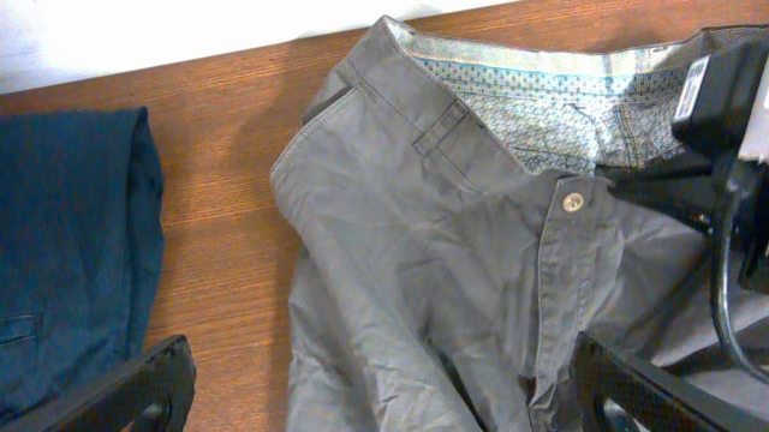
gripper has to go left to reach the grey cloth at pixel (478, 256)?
no
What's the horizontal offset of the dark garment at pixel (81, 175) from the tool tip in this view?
Approximately 20.5 cm to the left.
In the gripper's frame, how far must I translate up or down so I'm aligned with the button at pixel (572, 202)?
The gripper's vertical error to the button at pixel (572, 202), expressed in its own frame, is 4.5 cm down.
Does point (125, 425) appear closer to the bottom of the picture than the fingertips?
Yes.
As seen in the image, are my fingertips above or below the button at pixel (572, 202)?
The fingertips appear below the button at pixel (572, 202) in the image.
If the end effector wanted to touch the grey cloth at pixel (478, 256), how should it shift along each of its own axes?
The TCP reaches the grey cloth at pixel (478, 256) after a tool-frame translation of 7.2 cm to the right, 8.8 cm down and 18.7 cm forward.
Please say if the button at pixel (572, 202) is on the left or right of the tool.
right
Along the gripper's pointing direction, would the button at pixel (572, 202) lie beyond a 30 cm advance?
no
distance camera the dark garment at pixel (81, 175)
The camera is 26.0 cm from the dark garment at pixel (81, 175).
